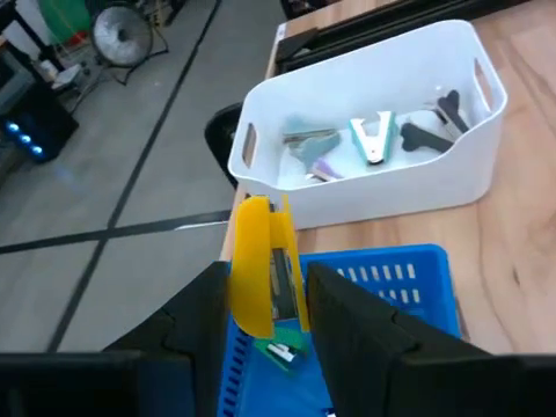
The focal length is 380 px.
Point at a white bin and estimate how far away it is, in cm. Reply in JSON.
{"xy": [441, 174], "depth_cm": 25.7}
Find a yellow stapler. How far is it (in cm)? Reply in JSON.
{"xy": [260, 269], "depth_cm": 10.3}
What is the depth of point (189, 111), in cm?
256.1
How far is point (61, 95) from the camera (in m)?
3.903
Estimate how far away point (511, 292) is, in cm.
23.2
